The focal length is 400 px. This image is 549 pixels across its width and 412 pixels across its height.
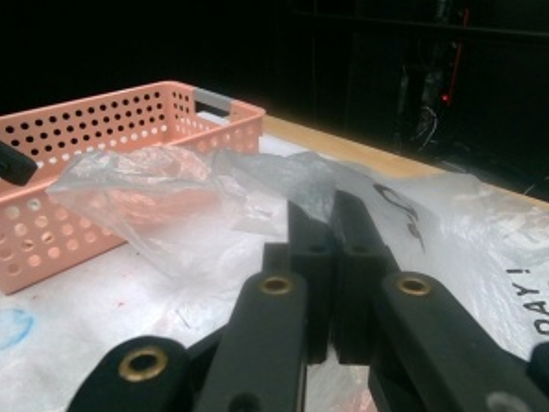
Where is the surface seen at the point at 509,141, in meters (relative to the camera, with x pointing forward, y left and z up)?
(1.628, -0.976, 0.269)

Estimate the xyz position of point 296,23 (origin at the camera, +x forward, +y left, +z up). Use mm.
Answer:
(1315, -74, 598)

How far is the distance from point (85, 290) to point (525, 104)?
171.5 cm

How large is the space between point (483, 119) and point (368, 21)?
0.915 metres

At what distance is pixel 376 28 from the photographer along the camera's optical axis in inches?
42.65

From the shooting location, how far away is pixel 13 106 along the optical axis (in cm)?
87.9

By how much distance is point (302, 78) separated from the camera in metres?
1.472

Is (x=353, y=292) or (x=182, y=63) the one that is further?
(x=182, y=63)

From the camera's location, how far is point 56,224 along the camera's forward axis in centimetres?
32.0

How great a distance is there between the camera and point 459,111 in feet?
6.008

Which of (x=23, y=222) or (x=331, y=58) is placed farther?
(x=331, y=58)

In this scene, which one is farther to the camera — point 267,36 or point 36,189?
point 267,36

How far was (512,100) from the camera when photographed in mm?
1576

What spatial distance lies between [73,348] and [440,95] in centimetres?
192.8

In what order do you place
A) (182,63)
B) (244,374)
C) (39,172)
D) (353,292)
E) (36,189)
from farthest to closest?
1. (182,63)
2. (39,172)
3. (36,189)
4. (353,292)
5. (244,374)

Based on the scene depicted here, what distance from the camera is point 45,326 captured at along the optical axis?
29.2cm

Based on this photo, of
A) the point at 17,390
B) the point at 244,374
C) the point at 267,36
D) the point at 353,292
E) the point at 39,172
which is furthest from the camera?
the point at 267,36

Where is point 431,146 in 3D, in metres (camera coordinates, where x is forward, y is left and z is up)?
(1.897, -0.753, 0.283)

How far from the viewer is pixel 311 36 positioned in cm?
141.0

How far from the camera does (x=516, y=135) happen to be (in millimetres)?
1589

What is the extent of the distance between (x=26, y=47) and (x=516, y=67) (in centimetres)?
162.8

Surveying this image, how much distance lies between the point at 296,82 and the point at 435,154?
792 millimetres

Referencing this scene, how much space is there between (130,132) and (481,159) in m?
1.654
